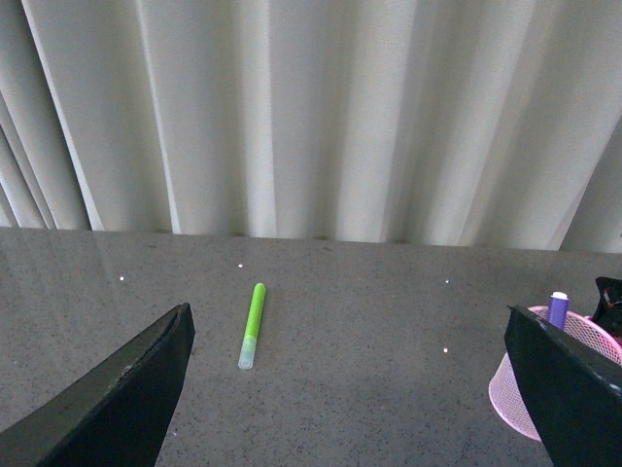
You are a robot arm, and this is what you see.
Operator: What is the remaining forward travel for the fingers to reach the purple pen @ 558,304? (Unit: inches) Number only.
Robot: 8
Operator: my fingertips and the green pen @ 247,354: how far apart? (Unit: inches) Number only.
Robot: 14
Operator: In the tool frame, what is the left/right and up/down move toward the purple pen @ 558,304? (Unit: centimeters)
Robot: right: 23 and down: 17
